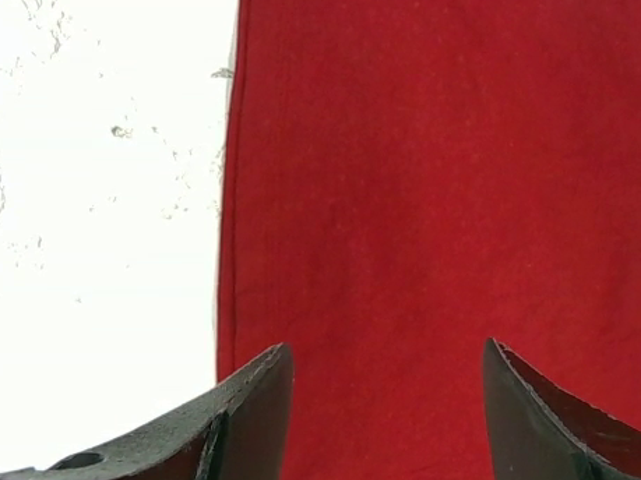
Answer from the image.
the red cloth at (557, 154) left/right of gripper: right
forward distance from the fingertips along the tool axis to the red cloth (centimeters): 21.7
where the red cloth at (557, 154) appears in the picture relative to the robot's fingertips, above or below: above
